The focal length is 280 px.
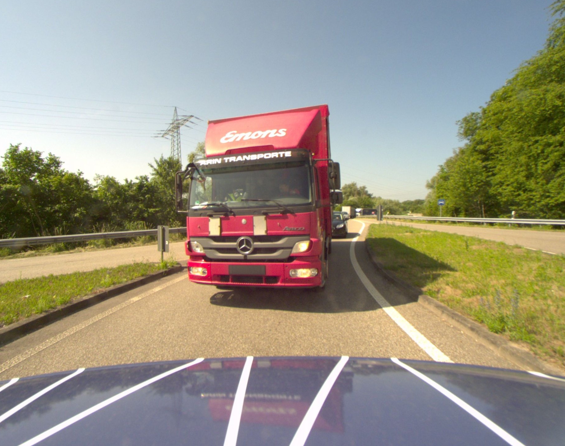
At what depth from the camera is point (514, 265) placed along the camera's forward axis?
295 inches

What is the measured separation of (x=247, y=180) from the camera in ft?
18.3

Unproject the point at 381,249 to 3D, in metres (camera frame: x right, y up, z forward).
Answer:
(3.53, -0.98, 10.93)

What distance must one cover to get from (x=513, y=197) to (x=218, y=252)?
36.4 m

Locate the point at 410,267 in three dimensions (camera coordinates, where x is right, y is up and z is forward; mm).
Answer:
(3151, -1102, 7542)

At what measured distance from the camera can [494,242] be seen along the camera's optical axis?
13.7 meters

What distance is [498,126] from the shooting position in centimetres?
3631

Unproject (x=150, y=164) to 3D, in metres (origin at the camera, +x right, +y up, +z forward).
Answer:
(-13.52, 5.91, 27.07)

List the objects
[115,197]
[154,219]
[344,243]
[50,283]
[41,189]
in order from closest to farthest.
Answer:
[50,283] → [344,243] → [41,189] → [115,197] → [154,219]

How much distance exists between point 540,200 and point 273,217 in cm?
2848

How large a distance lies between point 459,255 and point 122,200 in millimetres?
20263

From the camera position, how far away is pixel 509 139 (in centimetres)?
3248

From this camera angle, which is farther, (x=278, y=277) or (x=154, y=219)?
(x=154, y=219)

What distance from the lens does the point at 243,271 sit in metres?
4.43

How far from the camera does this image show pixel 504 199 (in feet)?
105

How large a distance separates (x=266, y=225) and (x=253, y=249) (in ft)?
1.33

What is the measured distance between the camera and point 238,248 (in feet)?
13.8

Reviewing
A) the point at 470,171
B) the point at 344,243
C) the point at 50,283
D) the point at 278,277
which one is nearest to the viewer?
the point at 278,277

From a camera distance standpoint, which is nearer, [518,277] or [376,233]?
[518,277]

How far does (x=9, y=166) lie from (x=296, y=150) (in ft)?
61.9

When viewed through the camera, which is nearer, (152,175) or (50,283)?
(50,283)

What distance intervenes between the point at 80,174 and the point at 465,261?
21.0 meters

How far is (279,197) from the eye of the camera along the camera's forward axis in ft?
16.9
